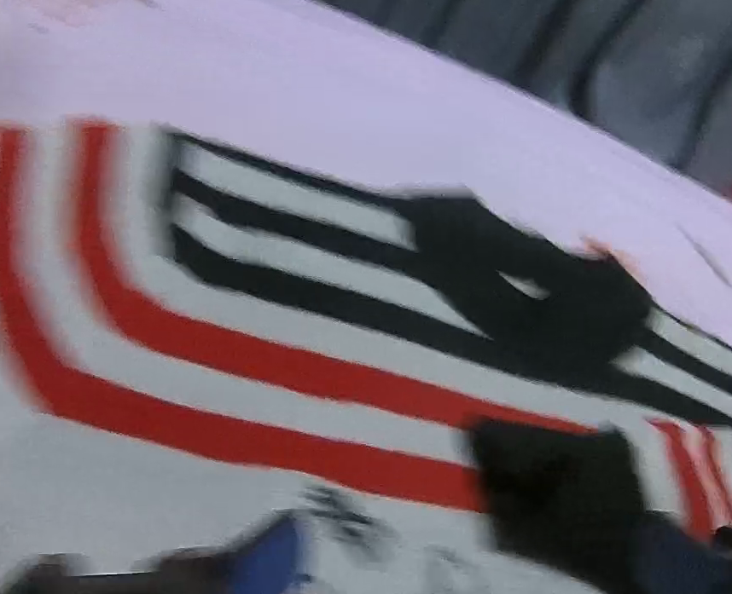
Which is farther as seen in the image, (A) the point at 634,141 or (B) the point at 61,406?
(A) the point at 634,141

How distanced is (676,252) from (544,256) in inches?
6.40

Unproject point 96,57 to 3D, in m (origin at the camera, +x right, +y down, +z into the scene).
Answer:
(-0.158, -0.138, 0.324)

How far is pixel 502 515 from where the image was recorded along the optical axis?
22.1 cm

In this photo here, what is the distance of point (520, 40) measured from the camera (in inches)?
58.15

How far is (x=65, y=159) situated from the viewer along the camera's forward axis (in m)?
0.257

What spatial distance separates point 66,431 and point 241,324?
7.9cm

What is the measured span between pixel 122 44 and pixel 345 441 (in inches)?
10.88

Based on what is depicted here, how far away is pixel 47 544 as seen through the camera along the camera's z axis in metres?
0.158

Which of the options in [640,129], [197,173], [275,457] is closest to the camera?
[275,457]

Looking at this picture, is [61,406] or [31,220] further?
[31,220]

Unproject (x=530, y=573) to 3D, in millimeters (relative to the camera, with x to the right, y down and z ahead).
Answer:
(57, 99, 207)

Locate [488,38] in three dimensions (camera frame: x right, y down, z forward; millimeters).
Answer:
(283, -652, 1477)

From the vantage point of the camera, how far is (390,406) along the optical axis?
23.7cm

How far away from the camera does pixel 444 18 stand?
1450mm

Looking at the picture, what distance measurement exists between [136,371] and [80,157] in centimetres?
11.6

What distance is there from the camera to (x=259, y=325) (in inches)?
9.45

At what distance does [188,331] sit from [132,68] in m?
0.189

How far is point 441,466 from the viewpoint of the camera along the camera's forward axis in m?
0.226

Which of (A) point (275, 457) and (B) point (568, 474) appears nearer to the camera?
(A) point (275, 457)

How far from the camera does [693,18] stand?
1.292 metres

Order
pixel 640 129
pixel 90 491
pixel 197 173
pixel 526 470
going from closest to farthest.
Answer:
pixel 90 491 → pixel 526 470 → pixel 197 173 → pixel 640 129

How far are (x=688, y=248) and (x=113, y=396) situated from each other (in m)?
0.432
